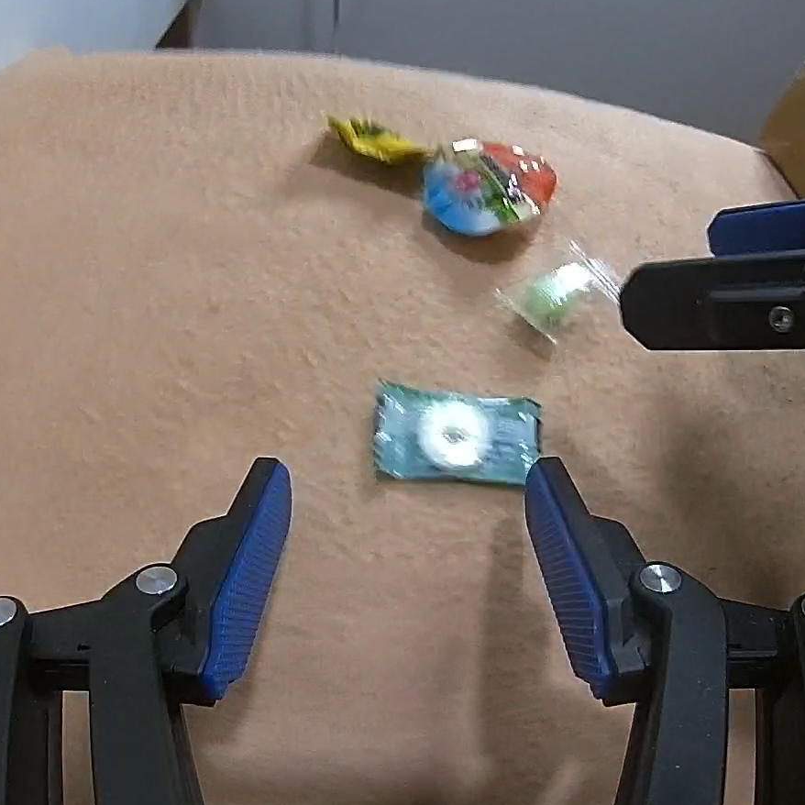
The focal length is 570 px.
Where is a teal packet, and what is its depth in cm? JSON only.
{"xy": [457, 434], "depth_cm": 14.4}
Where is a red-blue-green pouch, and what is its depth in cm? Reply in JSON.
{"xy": [489, 184], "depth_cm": 17.9}
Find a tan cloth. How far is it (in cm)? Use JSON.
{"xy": [99, 313], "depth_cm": 14.9}
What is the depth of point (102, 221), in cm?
16.6
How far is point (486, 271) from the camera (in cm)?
18.1
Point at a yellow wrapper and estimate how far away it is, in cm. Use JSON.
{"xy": [374, 140], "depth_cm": 18.7}
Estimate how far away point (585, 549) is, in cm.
8.5
